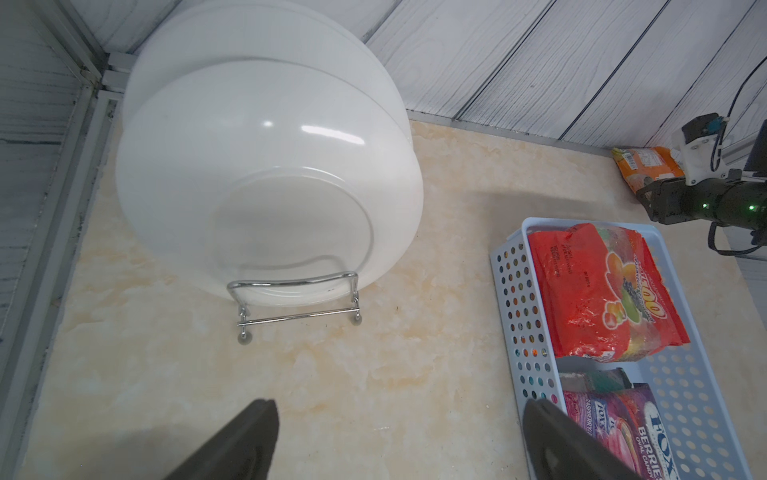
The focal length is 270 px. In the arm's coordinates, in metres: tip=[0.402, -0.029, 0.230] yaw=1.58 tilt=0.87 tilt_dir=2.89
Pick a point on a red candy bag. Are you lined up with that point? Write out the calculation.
Red candy bag: at (613, 319)
Going straight down, the gripper lands at: (334, 377)
Gap right in the picture ≈ 0.264 m
Gap up in the picture ≈ 0.053 m
Picture right, in the arm's axes = (cos(yaw), sin(yaw)) = (cos(1.58), sin(1.58)) = (-0.009, 1.000)
Picture up, in the arm's axes = (-sin(yaw), cos(yaw)) = (-1.000, -0.009)
Move = gap right · picture right + gap up · picture up = 0.264 · (-0.009, 1.000) + 0.053 · (-1.000, -0.009) = (-0.055, 0.264) m
New position = tip + move = (0.402, -0.029) + (-0.055, 0.264) = (0.347, 0.235) m
Distance to move = √((-0.055)² + 0.264²) = 0.270 m
Lined up (within 0.02 m)? 0.270 ≥ 0.02, so no
